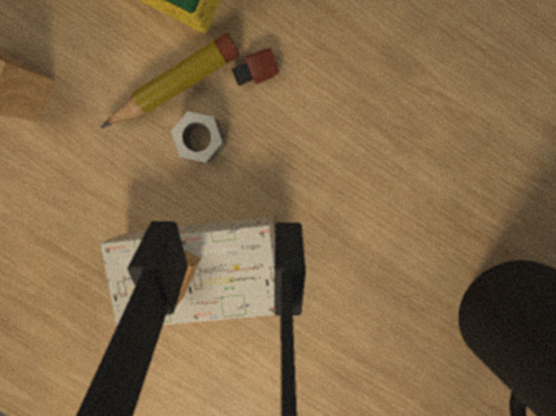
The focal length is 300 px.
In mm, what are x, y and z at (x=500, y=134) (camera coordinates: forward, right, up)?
(219, 163, 54)

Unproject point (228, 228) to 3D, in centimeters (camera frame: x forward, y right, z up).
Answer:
(20.4, -3.3, -1.4)

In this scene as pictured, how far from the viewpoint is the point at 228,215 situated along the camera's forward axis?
0.234m

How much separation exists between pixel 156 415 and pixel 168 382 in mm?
33

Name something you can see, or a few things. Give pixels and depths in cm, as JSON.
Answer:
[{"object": "box", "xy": [218, 276], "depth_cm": 20.5}, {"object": "mug", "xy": [544, 350], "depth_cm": 16.1}, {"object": "nut", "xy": [186, 130], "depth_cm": 21.7}, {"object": "plug", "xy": [257, 68], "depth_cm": 20.9}, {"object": "marker", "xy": [177, 79], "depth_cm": 20.7}]

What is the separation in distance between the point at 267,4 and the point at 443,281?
0.805 ft

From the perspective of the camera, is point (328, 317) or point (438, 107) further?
point (328, 317)

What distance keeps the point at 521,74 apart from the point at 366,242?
16.2 centimetres

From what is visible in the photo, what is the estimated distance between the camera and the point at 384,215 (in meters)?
0.230

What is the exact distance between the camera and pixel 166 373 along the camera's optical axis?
254mm

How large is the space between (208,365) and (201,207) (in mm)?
134

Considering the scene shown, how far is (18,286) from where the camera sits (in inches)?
9.80

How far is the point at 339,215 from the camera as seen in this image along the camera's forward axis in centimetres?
23.1

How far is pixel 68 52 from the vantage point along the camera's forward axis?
0.223m

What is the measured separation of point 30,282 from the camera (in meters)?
0.248

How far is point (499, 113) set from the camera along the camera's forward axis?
217 mm
